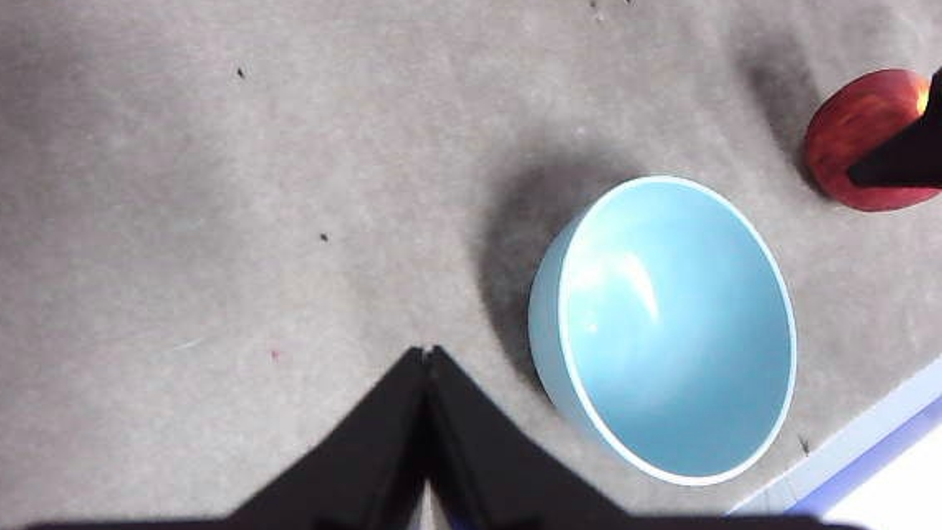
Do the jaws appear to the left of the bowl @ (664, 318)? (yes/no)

Yes.

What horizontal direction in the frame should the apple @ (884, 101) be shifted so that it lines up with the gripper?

left

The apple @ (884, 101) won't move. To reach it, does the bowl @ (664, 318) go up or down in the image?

up

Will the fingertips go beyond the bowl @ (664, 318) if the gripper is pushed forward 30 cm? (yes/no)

Yes.

